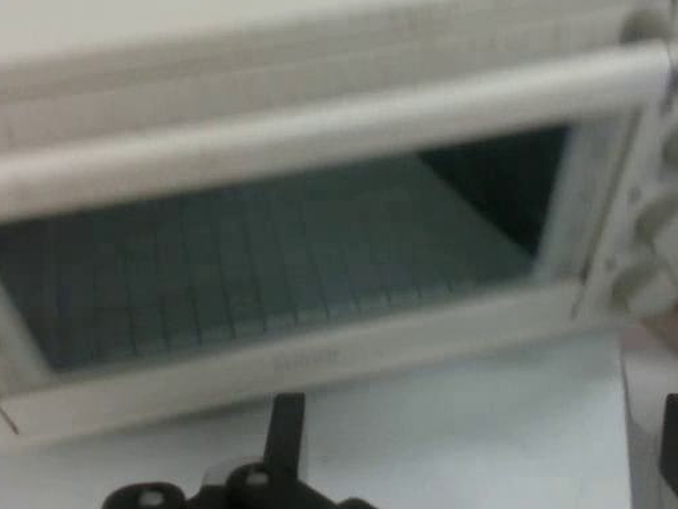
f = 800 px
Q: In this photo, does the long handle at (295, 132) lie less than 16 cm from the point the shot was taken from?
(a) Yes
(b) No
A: (b)
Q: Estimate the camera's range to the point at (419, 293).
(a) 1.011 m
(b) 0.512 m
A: (b)
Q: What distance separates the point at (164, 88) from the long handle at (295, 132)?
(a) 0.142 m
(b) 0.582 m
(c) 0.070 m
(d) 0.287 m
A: (c)
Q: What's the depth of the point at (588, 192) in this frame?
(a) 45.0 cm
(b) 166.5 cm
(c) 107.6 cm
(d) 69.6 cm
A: (a)
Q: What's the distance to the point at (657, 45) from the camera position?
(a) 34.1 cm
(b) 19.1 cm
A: (a)
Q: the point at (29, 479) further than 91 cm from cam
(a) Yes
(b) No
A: (b)
